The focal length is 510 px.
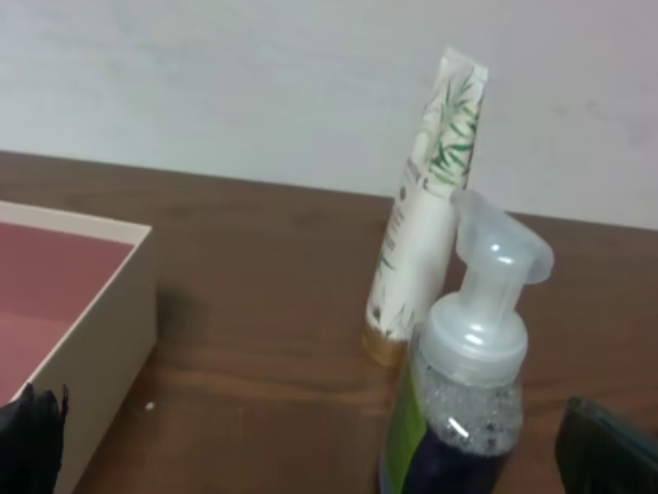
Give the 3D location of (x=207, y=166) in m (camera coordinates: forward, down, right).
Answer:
(0.597, -0.095, -0.146)

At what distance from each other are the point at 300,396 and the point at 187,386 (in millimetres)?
73

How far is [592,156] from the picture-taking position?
0.592 m

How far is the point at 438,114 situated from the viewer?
0.293 meters

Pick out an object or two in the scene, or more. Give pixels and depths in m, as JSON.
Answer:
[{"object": "pump soap bottle", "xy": [458, 393], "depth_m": 0.194}, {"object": "tall white lotion tube", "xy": [425, 207], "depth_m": 0.297}]

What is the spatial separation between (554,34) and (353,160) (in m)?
0.244

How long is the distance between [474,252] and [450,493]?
10.0cm

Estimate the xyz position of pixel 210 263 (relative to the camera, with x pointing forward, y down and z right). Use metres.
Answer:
(0.446, 0.015, -0.106)

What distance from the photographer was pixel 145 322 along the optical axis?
1.031ft

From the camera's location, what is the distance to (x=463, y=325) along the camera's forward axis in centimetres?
19.6

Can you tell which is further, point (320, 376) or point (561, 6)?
point (561, 6)

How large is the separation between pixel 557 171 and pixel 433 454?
19.31 inches

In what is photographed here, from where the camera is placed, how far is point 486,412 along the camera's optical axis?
0.191m

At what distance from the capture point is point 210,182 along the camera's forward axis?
58.5cm

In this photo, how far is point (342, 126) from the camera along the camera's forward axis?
1.877 feet

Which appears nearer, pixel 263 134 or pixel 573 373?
pixel 573 373

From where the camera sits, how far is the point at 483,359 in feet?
0.619

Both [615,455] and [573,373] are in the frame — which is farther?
[573,373]
